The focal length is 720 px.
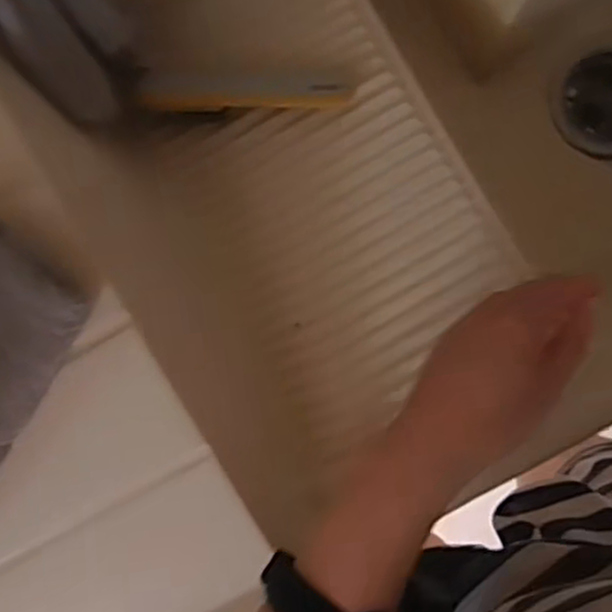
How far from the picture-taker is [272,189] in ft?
1.828

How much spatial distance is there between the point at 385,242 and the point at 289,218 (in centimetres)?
7.5

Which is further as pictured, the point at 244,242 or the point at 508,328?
the point at 244,242

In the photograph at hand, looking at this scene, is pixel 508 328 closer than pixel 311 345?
Yes

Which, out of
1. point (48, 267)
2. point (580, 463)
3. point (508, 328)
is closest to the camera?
point (508, 328)

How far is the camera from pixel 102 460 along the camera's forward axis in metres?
0.461

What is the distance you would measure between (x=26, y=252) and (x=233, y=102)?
0.674 feet

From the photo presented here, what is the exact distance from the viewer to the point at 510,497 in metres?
0.568

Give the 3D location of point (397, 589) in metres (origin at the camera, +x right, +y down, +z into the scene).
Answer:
(0.044, 0.138, 0.336)

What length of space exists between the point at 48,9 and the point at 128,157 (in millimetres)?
106

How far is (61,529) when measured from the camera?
1.535ft

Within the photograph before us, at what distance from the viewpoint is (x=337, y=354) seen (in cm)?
53.3

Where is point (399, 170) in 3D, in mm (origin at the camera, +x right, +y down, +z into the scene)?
(71, -100, 552)

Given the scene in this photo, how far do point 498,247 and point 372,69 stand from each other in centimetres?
16.7

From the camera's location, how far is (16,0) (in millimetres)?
472

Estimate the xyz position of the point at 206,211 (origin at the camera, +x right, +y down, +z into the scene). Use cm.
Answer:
(-7.5, -6.9, 54.6)

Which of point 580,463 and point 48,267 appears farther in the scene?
point 580,463

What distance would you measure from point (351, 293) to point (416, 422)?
0.193 meters

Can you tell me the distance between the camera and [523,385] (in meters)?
0.360

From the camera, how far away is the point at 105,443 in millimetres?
460

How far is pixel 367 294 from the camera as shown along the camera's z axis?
0.540 m

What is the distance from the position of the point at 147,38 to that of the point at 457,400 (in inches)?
13.93

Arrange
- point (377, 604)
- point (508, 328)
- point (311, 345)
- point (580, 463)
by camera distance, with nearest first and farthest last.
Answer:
point (377, 604) → point (508, 328) → point (311, 345) → point (580, 463)
